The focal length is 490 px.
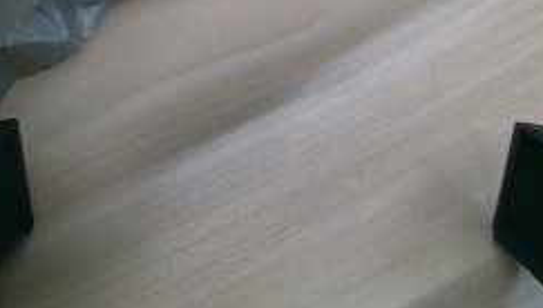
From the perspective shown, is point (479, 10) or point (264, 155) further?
point (479, 10)

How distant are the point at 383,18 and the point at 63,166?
82 millimetres

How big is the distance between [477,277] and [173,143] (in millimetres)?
65

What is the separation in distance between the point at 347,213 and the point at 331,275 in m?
0.01

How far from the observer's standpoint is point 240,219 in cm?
9.8

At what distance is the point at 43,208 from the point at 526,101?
108mm

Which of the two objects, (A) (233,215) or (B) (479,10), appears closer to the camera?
(A) (233,215)

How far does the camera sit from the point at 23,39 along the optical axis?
92mm

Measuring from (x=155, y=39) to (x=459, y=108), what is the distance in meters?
0.07

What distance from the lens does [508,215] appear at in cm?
9.1

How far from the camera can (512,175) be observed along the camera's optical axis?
0.09 m

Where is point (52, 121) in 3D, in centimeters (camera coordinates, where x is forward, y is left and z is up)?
(10.2, 4.8, 0.7)

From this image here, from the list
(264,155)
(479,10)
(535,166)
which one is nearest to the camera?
(535,166)

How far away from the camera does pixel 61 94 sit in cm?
10.4

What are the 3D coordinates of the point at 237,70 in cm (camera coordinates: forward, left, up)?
(11.1, 0.8, 1.9)

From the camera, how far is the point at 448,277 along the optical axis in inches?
3.86

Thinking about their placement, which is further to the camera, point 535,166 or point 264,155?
point 264,155

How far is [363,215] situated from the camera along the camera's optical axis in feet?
0.33

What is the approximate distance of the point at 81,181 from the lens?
98 millimetres

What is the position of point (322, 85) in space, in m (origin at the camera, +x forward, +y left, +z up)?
(0.111, -0.011, 0.016)

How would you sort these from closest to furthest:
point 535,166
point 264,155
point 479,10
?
point 535,166 < point 264,155 < point 479,10

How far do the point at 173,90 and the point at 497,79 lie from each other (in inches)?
2.95

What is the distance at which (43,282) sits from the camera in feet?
0.29
